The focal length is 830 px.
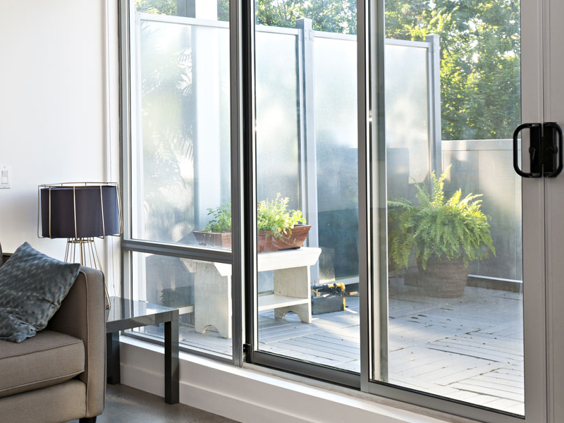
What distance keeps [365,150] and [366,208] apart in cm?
23

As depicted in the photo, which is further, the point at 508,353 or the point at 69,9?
the point at 69,9

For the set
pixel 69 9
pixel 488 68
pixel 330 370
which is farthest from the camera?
pixel 69 9

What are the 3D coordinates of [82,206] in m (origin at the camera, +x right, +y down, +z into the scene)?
(-0.91, -0.02, 3.71)

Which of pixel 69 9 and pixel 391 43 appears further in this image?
pixel 69 9

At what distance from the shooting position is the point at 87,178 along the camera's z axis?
13.9ft

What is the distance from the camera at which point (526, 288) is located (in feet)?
9.40

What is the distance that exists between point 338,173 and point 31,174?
158 centimetres

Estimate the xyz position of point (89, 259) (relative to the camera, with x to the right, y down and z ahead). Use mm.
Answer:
(-989, 245, 4181)

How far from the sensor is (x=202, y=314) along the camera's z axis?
13.2ft

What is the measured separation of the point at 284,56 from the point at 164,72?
79 cm

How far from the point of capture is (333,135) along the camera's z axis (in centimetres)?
342

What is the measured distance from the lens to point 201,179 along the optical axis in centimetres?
398

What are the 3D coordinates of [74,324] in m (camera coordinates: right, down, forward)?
(-0.82, 0.45, 3.22)

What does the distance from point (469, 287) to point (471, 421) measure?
0.47 metres

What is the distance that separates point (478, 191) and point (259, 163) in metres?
1.09

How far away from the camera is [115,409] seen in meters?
3.67

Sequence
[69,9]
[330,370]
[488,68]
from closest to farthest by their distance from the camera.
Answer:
[488,68], [330,370], [69,9]

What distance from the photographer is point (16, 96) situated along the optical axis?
12.9 ft

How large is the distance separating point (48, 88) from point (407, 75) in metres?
1.88

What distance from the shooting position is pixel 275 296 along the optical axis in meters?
3.69

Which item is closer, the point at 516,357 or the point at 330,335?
the point at 516,357

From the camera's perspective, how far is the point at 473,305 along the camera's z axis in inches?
119
